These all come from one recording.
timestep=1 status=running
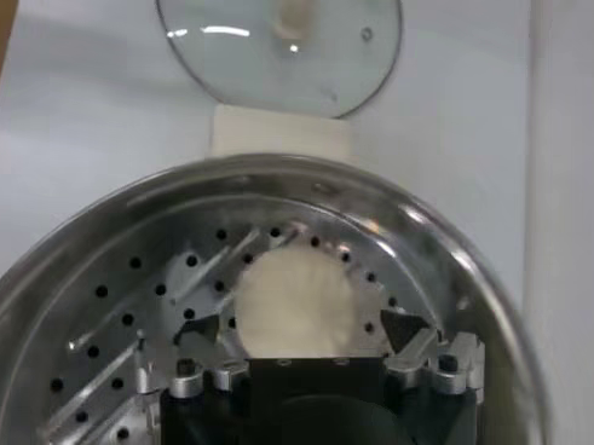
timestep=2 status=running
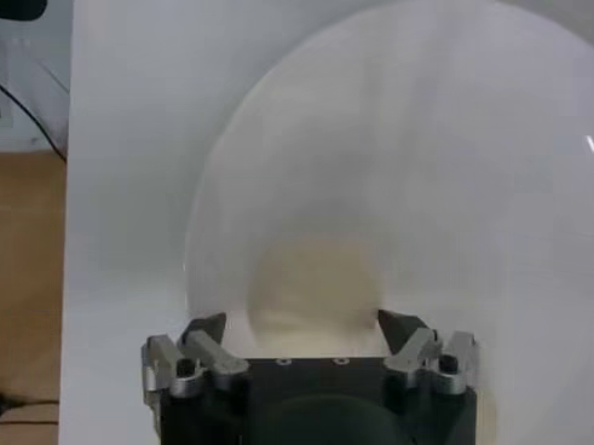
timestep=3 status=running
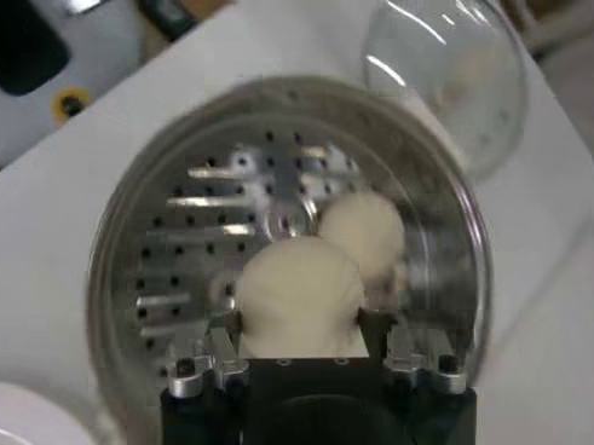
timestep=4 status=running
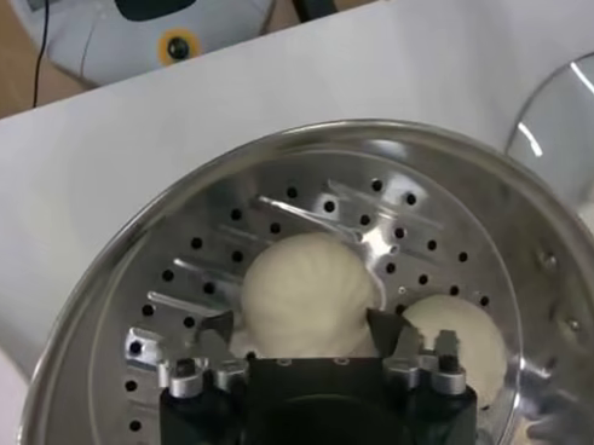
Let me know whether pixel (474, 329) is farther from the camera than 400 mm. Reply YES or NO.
NO
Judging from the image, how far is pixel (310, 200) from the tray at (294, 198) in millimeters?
10
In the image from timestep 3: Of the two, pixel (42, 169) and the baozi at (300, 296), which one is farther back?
pixel (42, 169)
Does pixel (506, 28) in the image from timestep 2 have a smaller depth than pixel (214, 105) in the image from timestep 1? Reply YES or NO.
YES
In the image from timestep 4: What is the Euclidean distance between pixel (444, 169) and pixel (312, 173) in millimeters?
79
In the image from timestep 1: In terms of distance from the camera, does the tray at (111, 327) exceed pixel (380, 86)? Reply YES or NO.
NO
